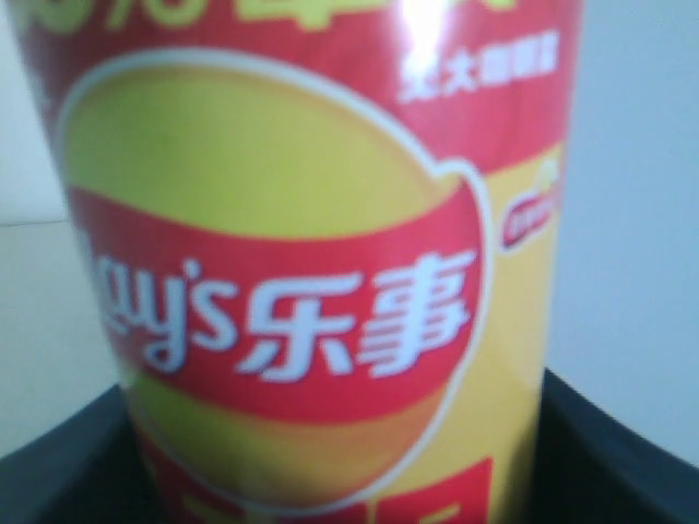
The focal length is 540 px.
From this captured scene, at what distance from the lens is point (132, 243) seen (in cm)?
6.1

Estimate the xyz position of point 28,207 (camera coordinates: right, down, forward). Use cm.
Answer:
(-37.0, -3.6, 63.0)

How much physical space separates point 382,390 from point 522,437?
29 mm

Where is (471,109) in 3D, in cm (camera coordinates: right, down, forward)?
(1.3, -1.4, 5.7)

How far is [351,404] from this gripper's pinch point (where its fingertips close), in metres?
0.058

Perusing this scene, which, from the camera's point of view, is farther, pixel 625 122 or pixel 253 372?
pixel 625 122

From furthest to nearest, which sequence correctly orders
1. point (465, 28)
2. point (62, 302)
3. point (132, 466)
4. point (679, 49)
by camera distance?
point (62, 302) → point (679, 49) → point (132, 466) → point (465, 28)

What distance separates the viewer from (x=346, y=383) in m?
0.063

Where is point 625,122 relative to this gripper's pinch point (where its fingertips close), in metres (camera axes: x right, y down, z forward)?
(0.166, -0.101, 0.204)

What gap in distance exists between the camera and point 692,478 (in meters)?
0.065

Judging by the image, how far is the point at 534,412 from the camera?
82 millimetres

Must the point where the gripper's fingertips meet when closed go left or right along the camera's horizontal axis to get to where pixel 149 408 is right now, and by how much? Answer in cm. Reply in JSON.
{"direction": "left", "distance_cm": 2.5}

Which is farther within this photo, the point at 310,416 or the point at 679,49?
the point at 679,49

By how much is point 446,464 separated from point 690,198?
310mm

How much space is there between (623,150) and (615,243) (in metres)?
0.058

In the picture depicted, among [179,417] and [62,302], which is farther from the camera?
[62,302]

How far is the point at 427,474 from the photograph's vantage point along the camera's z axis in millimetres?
68

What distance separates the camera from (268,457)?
6.6 cm

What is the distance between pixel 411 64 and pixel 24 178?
671 mm

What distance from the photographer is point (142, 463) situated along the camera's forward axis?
79mm

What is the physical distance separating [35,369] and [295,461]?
0.442 m

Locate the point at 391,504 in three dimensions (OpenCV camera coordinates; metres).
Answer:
(0.005, 0.032, 0.066)

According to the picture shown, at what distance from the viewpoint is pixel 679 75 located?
30.7cm

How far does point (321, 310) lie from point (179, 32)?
0.031 meters

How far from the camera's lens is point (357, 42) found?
0.051m

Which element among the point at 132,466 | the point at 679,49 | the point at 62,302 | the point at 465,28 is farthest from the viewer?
the point at 62,302

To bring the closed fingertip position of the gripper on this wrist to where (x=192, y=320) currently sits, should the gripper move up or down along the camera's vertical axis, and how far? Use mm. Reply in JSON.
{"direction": "up", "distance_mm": 23}
